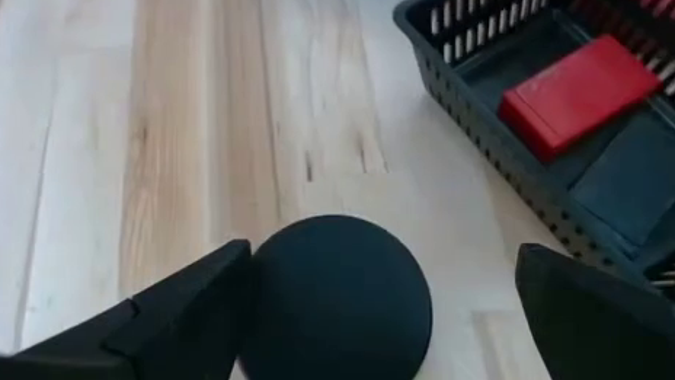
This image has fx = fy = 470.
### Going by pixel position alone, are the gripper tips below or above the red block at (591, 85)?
below

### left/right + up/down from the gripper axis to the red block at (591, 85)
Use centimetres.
10.2 cm right / 2.2 cm up

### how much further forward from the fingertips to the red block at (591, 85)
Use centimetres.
11.9 cm

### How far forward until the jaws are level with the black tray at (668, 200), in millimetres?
81 mm

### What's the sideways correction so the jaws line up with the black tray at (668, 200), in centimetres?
12.3 cm right

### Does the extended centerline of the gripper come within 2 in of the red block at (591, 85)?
no

